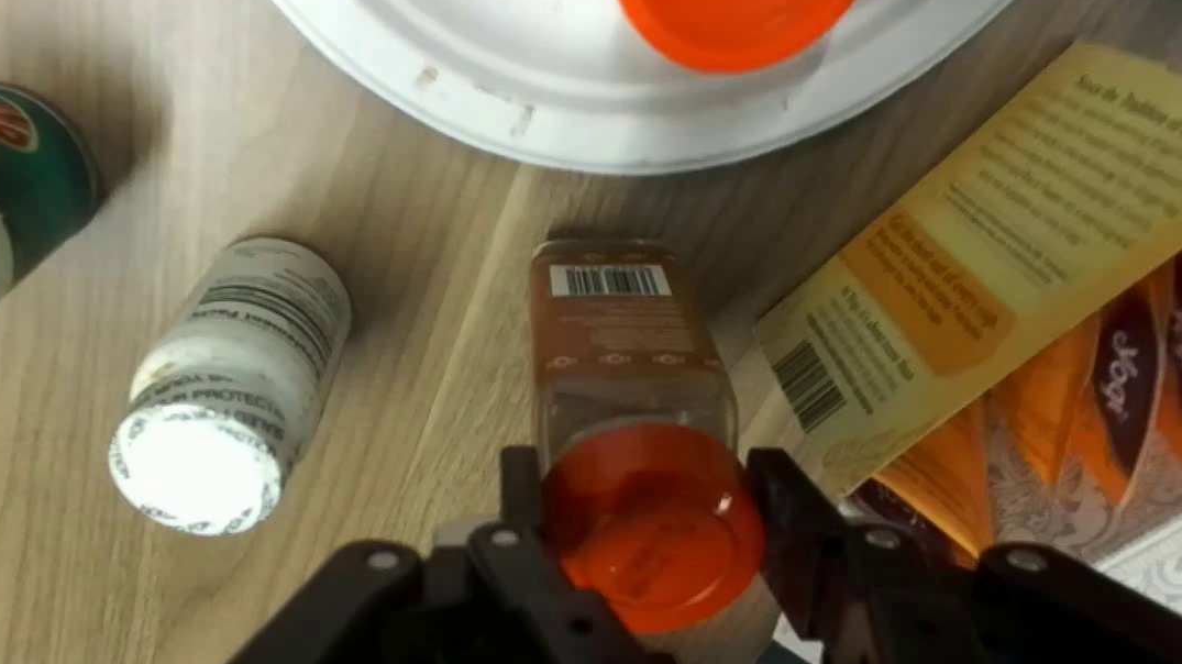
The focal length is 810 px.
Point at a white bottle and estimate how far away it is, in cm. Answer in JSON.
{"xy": [234, 375], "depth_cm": 18.8}
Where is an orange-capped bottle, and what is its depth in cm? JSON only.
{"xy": [654, 532], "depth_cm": 14.9}
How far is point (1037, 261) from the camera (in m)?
0.180
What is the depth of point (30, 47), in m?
0.213
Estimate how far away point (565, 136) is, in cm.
20.5
